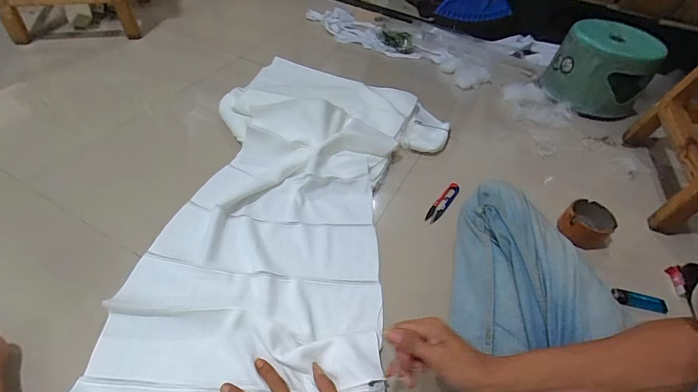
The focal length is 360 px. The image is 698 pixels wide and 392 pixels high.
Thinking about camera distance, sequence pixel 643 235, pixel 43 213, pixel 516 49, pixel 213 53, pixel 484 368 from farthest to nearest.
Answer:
pixel 516 49
pixel 213 53
pixel 643 235
pixel 43 213
pixel 484 368

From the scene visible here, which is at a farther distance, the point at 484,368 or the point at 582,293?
the point at 582,293

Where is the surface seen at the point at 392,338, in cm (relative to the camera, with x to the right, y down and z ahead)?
(5.0, 16.2, 40.4)

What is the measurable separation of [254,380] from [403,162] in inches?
20.37

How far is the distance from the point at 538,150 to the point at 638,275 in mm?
350

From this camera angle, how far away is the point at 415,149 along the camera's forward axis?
0.798m

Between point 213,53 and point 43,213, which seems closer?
point 43,213

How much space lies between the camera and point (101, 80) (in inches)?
45.61

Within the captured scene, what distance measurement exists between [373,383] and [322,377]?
67mm

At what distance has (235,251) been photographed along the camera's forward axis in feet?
1.913

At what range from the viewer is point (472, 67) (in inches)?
44.19

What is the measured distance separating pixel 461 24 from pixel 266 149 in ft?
3.300

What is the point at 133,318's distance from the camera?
50.0cm

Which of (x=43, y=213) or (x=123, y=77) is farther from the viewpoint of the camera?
(x=123, y=77)

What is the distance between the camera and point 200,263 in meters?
0.565

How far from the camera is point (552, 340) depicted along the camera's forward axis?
44.8cm

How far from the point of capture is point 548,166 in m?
0.869

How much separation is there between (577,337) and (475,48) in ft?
3.500

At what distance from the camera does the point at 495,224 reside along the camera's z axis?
0.548m

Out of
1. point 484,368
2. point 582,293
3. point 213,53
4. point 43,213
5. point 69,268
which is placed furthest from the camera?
point 213,53

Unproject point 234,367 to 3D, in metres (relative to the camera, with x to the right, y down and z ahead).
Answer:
(-0.150, 0.225, 0.471)

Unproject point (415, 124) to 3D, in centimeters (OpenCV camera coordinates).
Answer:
(15.9, -17.2, 85.5)

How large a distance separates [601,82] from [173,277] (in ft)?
3.868
